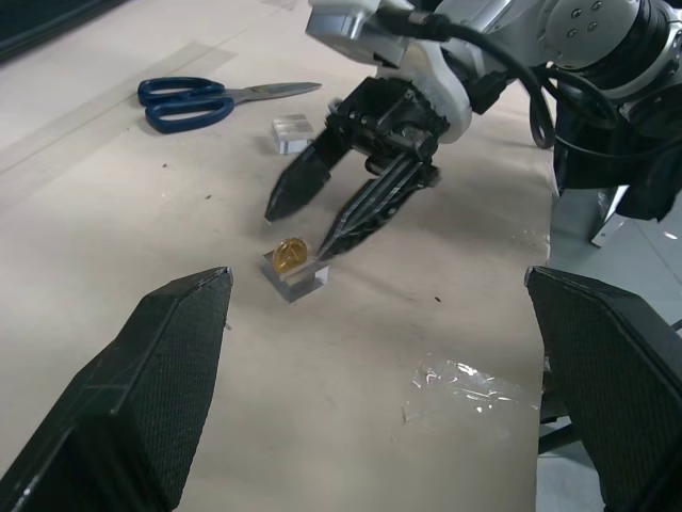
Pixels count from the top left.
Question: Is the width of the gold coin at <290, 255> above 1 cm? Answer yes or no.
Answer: yes

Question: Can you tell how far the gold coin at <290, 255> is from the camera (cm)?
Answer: The depth is 25.4 cm.

